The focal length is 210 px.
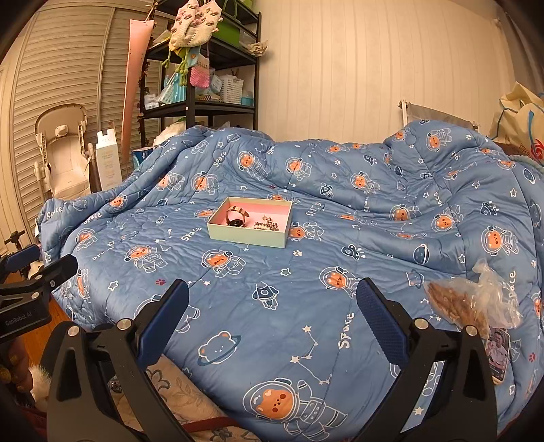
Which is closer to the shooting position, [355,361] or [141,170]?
[355,361]

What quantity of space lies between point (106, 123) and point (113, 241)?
158.4 cm

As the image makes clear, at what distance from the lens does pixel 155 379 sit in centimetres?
16.1

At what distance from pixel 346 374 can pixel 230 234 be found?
0.404m

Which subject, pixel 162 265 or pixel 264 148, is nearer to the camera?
pixel 162 265

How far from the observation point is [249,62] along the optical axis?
1349 mm

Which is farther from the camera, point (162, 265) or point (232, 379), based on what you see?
point (162, 265)

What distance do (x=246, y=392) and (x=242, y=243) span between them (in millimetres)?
364

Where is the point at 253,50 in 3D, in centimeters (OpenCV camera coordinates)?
(-13.6, -129.9, 121.8)

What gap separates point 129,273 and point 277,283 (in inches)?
12.39

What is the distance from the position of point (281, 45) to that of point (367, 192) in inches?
56.96

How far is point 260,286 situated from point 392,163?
765 mm

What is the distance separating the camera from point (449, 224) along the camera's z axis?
41.9 cm

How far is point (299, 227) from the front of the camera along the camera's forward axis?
1.912 ft

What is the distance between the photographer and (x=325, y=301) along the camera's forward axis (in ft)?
1.124

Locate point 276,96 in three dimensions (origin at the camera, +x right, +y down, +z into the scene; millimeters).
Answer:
(41, -997, 1483)

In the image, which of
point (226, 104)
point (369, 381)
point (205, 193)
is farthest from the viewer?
point (226, 104)

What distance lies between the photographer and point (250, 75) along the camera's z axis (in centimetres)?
145.4

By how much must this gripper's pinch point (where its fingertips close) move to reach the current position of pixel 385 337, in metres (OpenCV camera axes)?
(0.049, 0.015, -0.058)

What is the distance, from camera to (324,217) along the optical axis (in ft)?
1.997

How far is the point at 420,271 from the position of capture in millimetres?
390

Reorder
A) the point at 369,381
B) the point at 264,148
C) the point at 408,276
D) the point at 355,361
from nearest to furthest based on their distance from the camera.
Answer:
the point at 369,381, the point at 355,361, the point at 408,276, the point at 264,148

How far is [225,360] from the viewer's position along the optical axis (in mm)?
230

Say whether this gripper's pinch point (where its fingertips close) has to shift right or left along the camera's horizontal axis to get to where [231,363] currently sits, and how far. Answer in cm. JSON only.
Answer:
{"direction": "left", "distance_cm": 5.5}

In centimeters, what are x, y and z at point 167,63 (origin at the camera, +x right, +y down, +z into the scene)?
(-56.7, -84.8, 79.4)

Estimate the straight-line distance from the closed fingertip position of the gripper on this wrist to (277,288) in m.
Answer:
0.261

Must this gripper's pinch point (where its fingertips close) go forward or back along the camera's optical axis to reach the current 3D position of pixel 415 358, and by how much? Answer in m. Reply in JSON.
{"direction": "back", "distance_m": 0.084}
